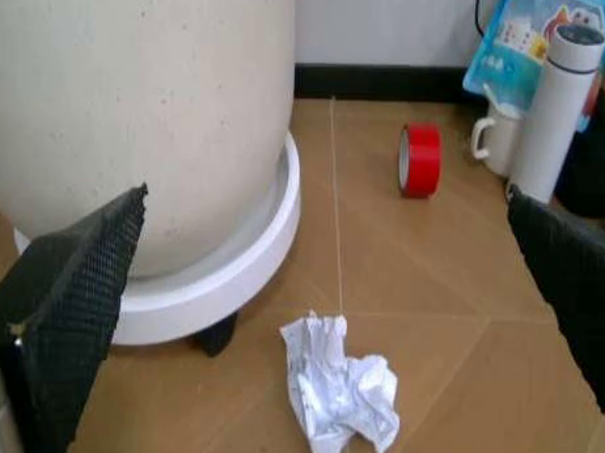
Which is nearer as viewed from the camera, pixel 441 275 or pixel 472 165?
pixel 441 275

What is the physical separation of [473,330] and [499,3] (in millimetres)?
436

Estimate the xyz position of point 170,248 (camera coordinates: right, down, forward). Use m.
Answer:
(-0.138, 0.017, 0.438)

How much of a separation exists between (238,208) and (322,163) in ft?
1.118

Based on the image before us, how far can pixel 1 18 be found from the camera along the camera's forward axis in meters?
0.289

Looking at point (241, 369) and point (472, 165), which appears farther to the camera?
point (472, 165)

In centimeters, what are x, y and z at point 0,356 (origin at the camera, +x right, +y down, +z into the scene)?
(-4.9, 1.6, 6.6)

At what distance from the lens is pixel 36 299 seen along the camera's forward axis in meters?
0.074

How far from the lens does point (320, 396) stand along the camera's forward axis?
18.86 inches

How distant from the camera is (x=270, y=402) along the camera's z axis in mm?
513

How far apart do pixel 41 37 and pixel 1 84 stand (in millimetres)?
56

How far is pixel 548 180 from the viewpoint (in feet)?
2.181

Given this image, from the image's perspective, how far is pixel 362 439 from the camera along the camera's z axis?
1.605 ft

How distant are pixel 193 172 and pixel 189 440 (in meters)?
0.240

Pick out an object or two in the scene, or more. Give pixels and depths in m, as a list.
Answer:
- white flask (557, 108): 0.609 m
- red tape roll (421, 159): 0.671 m
- crumpled white paper wad (343, 389): 0.488 m

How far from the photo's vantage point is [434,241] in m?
0.670

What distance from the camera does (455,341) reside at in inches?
22.32

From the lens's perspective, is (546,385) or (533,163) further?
(533,163)
